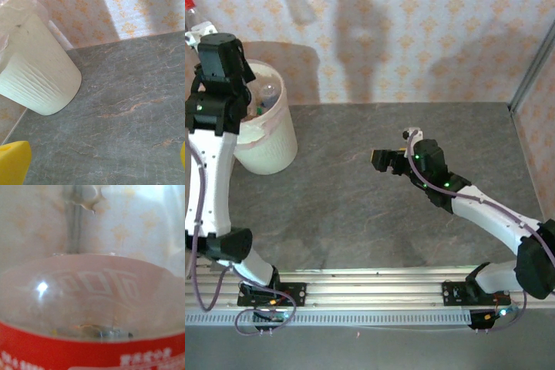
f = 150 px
Input: distance from the patterned wall at 134,19 to the grey marbled desk at 142,108?
Output: I'd say 0.305 m.
Input: Work out how far the grey marbled desk at 142,108 is from the camera's viewpoint.
Output: That's 0.351 m.
Input: how far away is pixel 52,167 from the camera in this shot
Output: Looks like 0.394 m.
Input: Where along the depth axis is the patterned wall at 134,19, counting from the camera?
Output: I'd estimate 0.478 m.
